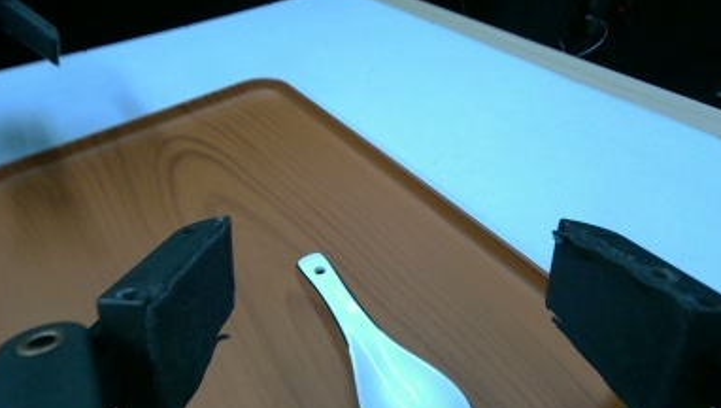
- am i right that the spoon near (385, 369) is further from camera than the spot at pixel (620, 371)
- Yes.
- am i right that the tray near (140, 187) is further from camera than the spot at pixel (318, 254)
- Yes.
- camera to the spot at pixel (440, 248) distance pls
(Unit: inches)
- 10.1in.
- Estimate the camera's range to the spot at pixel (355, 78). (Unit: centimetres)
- 42.4cm.
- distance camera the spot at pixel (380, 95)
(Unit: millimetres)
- 400mm.
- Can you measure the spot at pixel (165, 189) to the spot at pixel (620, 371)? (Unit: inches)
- 11.9in.
